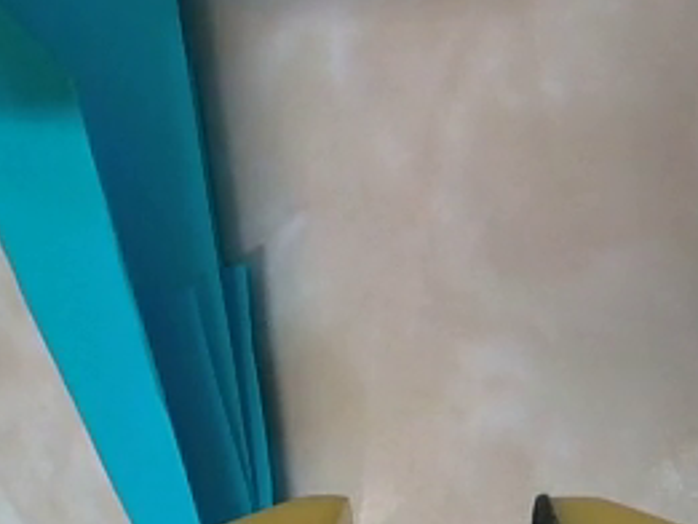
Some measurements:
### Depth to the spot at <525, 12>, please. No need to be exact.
5 inches.

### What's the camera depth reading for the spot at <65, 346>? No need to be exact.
7 inches.

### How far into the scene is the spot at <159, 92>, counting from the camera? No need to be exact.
7 inches.

